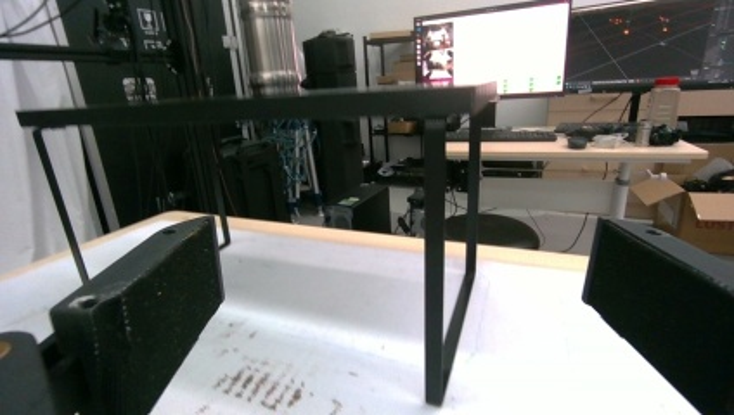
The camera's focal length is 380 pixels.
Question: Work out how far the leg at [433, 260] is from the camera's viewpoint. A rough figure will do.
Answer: Approx. 23cm.

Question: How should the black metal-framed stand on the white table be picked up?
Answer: Grip it firmly by one of its thin legs or the edge of its flat top, and keep it level as you lift.

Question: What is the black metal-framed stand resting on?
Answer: It is resting on the white surface of the table in front of the camera.

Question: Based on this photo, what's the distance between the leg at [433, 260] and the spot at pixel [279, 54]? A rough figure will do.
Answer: Approx. 19cm.

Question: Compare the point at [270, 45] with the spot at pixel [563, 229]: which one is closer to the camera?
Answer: The point at [270, 45].

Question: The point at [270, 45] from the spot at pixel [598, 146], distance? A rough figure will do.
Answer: Approx. 126cm.

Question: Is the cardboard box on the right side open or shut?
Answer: Open

